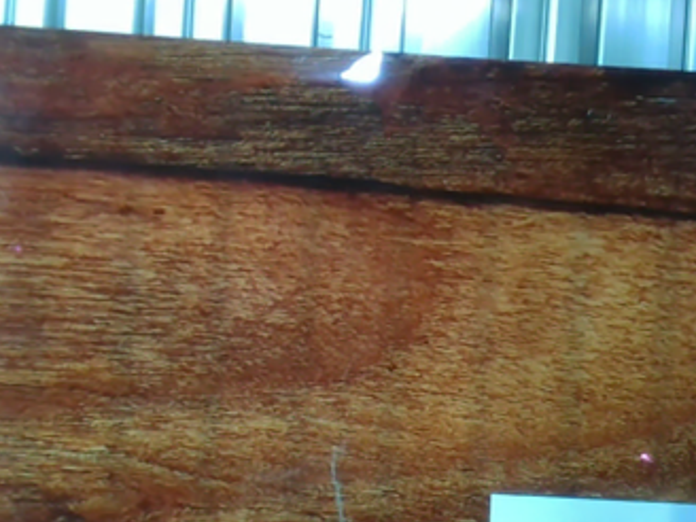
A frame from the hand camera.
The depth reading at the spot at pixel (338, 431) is 42 cm.
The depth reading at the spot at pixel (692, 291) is 42 cm.
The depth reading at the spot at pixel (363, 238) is 43 cm.
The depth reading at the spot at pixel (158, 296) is 43 cm.
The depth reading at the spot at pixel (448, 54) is 43 cm.
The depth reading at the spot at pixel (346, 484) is 42 cm.
